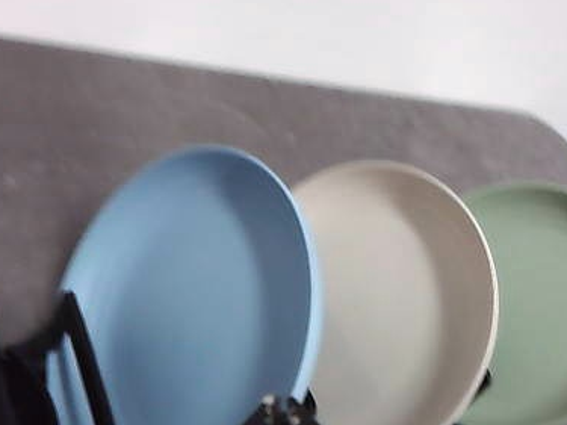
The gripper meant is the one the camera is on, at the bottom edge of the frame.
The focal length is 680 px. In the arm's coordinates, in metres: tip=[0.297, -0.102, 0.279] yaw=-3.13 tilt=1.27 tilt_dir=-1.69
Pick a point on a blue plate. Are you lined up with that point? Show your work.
Blue plate: at (194, 274)
Going straight down, the gripper lands: below the image
Error right in the image ≈ 0.007 m
Error up in the image ≈ 0.225 m
Image right, in the arm's axes = (cos(yaw), sin(yaw)) = (cos(-3.13), sin(-3.13)) = (-1.000, -0.012)
Image up, in the arm's axes = (-sin(yaw), cos(yaw)) = (0.012, -1.000)
Move = error right · image right + error up · image up = 0.007 · (-1.000, -0.012) + 0.225 · (0.012, -1.000) = (-0.004, -0.225) m
Goal = tip + move = (0.297, -0.102) + (-0.004, -0.225) = (0.293, -0.327) m
Distance to move = √((-0.004)² + (-0.225)²) = 0.225 m
Lined up (within 0.02 m)? 0.225 ≥ 0.02, so no
